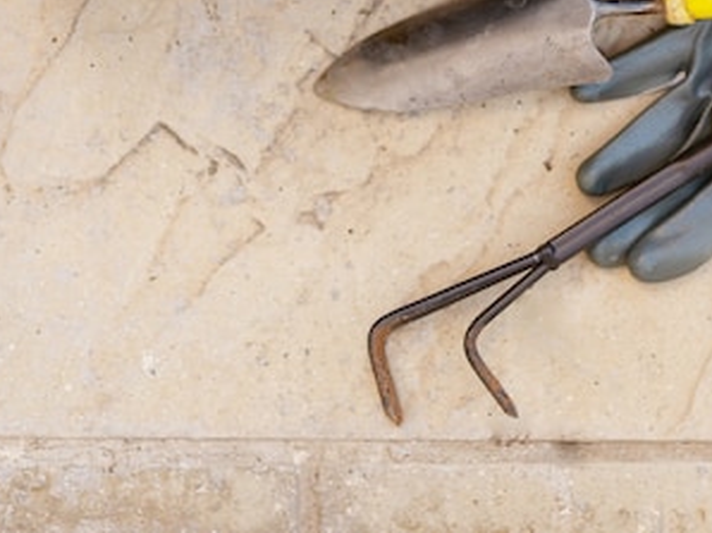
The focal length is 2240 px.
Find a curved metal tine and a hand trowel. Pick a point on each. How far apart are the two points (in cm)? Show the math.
Curved metal tine: pixel (428, 309), depth ≈ 109.6 cm
Hand trowel: pixel (565, 27), depth ≈ 107.8 cm
Offset across the image ≈ 15.3 cm
Depth offset = 109.6 − 107.8 = 1.8 cm
Distance = √(offset across the image² + depth offset²) = √(15.3² + 1.8²) = 15.4 cm
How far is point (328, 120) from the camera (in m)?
1.119
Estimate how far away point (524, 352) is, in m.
1.126
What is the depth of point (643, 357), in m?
1.129
